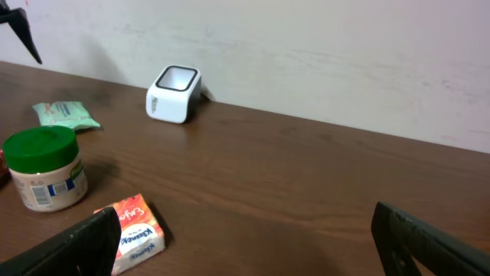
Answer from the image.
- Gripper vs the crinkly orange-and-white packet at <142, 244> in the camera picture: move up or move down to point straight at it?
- Down
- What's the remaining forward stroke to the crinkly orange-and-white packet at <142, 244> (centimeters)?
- 9.9 cm
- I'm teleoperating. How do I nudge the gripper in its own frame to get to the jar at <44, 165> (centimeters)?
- Left 20.5 cm; down 6.1 cm; forward 14.5 cm
